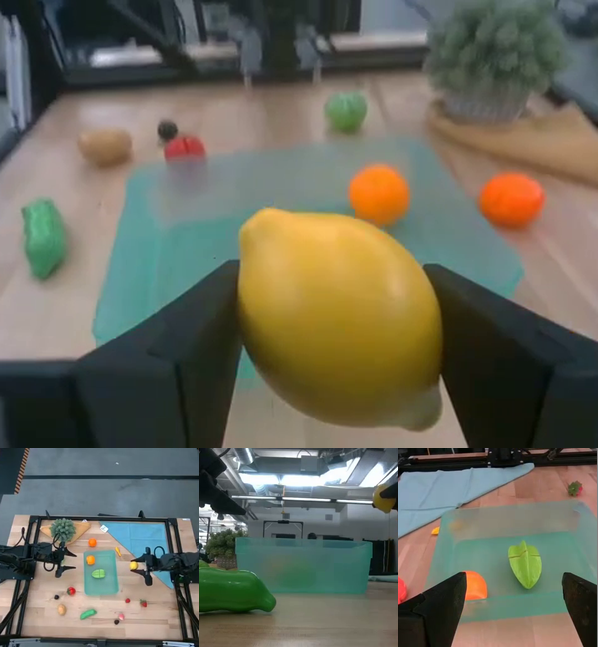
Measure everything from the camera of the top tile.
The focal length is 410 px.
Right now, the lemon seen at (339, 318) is 3.2 centimeters from the gripper tips.
